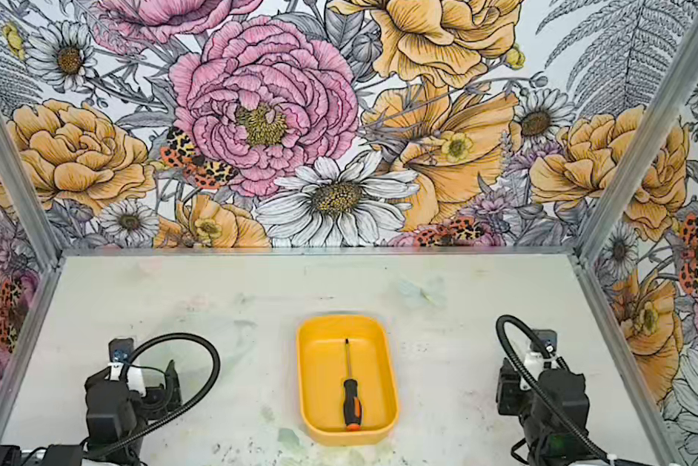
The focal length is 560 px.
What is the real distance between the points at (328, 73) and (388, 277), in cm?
44.2
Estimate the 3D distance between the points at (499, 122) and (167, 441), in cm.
82.8
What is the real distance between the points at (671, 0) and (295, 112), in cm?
62.0
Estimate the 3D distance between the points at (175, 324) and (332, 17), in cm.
62.0
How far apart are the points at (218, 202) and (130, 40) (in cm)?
35.6
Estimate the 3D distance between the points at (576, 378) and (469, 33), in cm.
57.6
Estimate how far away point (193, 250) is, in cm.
128.4
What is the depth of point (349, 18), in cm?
90.7
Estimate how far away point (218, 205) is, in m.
1.187
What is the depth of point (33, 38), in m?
0.919
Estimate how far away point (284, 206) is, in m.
1.184
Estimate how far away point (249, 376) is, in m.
1.042
